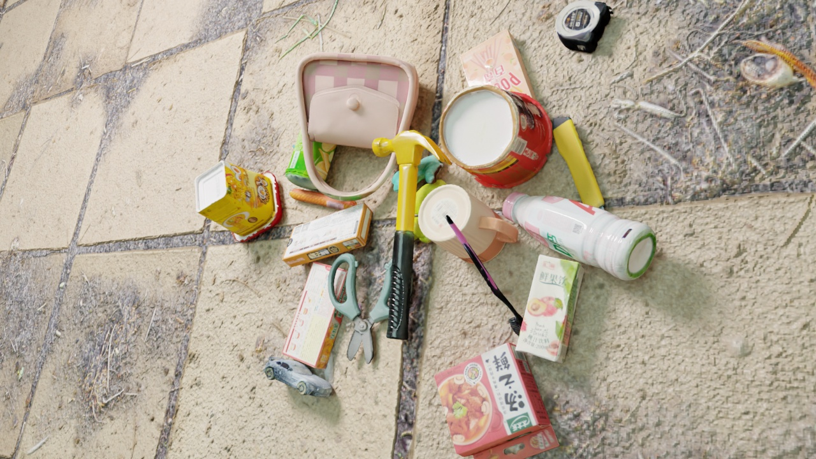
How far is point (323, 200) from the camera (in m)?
0.990
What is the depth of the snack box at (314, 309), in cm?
92.3
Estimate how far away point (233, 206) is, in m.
0.984
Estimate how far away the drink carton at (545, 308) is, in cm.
71.5
